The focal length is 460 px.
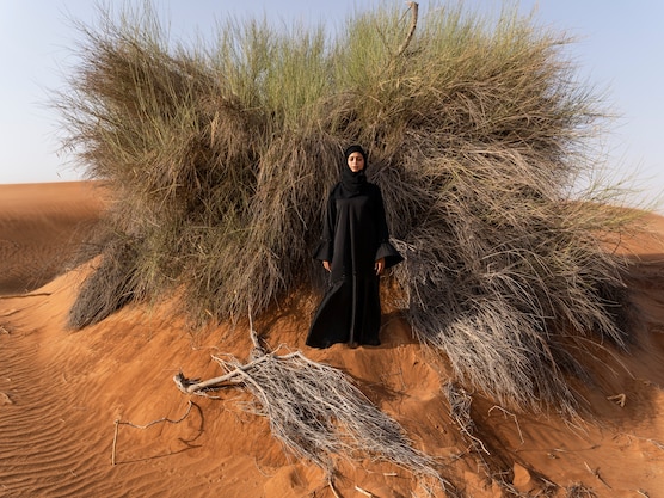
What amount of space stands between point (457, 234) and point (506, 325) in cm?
93

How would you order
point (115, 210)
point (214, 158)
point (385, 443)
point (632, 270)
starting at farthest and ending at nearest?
point (632, 270)
point (115, 210)
point (214, 158)
point (385, 443)

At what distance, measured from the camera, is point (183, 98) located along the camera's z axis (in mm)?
5181

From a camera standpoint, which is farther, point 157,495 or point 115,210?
point 115,210

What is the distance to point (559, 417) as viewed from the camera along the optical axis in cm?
383

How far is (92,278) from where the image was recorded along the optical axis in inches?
229

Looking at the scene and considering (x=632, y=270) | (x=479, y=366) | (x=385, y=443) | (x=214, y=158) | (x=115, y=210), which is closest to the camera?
(x=385, y=443)

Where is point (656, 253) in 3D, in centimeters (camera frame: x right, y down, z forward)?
(813, 12, 1158)

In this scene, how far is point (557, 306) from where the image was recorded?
4.66 m

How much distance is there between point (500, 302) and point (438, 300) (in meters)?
0.53

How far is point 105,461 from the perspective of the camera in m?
3.52

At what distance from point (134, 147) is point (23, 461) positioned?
3.10m

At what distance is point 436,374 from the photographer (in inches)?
150

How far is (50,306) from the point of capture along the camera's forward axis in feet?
23.5

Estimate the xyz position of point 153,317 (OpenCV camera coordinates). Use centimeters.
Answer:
(-188, 72, 490)

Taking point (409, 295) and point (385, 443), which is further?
point (409, 295)

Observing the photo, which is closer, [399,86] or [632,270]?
[399,86]

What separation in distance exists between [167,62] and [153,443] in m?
4.21

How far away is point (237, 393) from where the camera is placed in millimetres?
3791

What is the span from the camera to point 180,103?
5.15 metres

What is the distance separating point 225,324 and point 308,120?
2173mm

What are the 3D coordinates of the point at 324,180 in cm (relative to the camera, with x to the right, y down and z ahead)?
(-8, -67, 454)

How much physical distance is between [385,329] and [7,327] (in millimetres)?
5602
